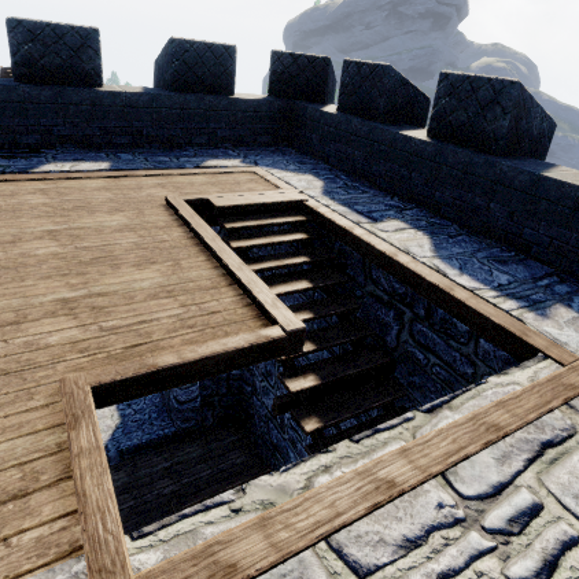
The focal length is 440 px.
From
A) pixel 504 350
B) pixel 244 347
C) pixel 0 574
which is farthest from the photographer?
pixel 504 350

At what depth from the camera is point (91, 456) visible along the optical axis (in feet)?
7.63

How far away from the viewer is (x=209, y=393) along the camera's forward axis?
10286 millimetres

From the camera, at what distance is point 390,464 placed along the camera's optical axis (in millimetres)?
2453

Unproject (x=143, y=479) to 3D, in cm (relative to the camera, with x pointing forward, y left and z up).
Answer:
(920, 286, -369)

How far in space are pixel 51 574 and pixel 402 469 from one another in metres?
1.65

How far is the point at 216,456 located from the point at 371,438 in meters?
7.87

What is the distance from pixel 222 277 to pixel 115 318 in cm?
106

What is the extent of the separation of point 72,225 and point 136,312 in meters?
1.98

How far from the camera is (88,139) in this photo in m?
7.87

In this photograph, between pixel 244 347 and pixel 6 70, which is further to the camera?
pixel 6 70

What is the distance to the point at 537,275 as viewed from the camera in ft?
16.1

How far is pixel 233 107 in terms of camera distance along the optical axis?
29.0ft

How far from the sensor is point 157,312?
3.58m

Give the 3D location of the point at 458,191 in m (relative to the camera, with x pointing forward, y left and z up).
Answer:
(6.04, -2.41, 1.41)

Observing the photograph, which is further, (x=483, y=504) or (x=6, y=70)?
(x=6, y=70)

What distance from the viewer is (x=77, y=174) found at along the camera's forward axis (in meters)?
6.36

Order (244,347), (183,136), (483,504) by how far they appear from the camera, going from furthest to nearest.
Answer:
(183,136)
(244,347)
(483,504)

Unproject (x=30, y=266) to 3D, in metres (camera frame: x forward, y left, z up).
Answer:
(4.01, 2.30, 0.22)

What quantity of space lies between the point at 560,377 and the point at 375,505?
6.29 feet

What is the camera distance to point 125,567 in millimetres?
1899

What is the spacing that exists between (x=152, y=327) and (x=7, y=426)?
111 centimetres

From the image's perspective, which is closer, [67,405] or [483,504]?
[483,504]
